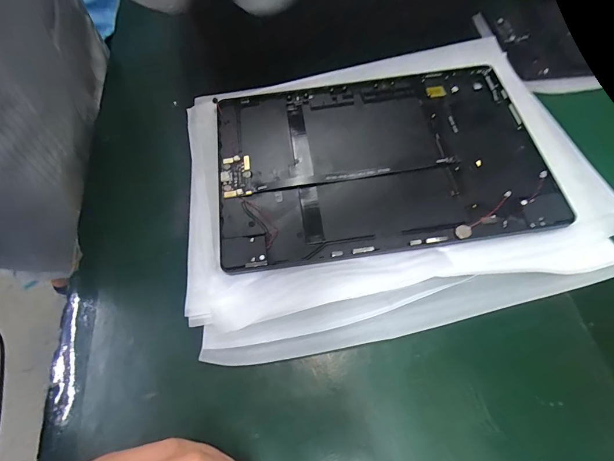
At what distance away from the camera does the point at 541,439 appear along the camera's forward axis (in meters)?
0.199

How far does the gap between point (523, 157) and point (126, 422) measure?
1.060ft

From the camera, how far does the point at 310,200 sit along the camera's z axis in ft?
0.805

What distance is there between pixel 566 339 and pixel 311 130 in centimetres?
22.8

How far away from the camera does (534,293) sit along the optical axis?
215 millimetres

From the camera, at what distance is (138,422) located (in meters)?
0.211

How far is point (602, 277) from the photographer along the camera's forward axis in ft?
0.700

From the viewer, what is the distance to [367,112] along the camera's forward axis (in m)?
0.278

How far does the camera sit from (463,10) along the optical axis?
34.2 cm

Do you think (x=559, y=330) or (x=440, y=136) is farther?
(x=440, y=136)

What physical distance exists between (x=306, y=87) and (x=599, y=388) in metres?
0.294

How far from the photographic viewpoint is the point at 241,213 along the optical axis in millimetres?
243

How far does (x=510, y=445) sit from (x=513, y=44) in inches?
14.27

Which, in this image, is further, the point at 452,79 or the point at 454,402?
the point at 452,79

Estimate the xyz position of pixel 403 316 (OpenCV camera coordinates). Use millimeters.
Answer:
(62, 55, 220)

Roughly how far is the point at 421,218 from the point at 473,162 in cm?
6.3

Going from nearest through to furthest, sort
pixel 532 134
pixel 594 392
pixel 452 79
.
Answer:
1. pixel 594 392
2. pixel 532 134
3. pixel 452 79

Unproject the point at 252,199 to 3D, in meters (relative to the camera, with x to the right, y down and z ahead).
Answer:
(-0.040, -0.023, 0.248)

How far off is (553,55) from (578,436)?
343mm

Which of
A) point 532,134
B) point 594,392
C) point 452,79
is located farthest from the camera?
point 452,79

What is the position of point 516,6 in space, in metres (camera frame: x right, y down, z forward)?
(0.231, -0.247, 0.375)

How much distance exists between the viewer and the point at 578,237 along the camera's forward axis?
0.221m
